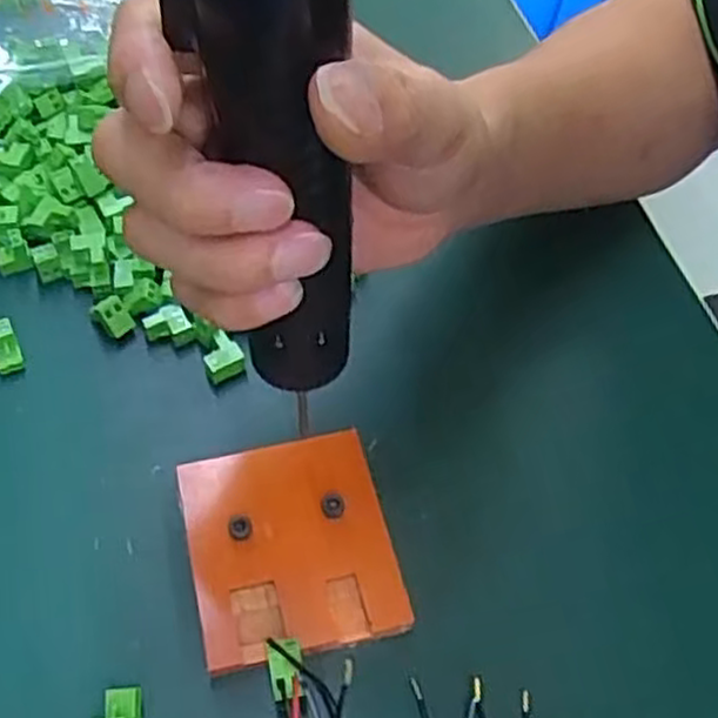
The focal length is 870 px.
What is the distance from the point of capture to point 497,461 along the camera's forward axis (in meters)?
0.35

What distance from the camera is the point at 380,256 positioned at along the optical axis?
0.29 metres

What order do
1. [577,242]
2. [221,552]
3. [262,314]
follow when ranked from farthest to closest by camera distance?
[577,242]
[221,552]
[262,314]

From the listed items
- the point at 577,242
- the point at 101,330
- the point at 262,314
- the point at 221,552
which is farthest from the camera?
the point at 577,242

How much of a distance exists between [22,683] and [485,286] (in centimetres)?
24.8

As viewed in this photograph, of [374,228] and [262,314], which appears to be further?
[374,228]

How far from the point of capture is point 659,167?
16.06 inches

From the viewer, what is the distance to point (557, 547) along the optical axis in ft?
1.08

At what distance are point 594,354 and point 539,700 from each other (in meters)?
0.15

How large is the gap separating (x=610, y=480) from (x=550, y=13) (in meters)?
0.90

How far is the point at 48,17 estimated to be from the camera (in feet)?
1.44

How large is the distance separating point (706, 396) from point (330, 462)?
0.530 ft

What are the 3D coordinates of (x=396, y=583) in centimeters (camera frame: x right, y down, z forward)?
(1.3, 7.9, 31.6)

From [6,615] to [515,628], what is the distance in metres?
0.18

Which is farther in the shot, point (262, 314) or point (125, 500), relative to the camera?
point (125, 500)

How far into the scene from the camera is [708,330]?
396mm

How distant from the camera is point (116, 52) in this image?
0.632ft

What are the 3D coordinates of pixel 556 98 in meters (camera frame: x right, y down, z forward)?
(0.077, -0.103, 0.340)

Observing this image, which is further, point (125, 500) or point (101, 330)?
point (101, 330)

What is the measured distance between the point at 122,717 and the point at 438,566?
0.390 feet

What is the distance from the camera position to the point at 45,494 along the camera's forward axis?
33.4cm

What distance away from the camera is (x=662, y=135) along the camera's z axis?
0.39 m

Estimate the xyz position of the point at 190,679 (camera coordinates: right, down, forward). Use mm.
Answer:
(-58, 110, 303)
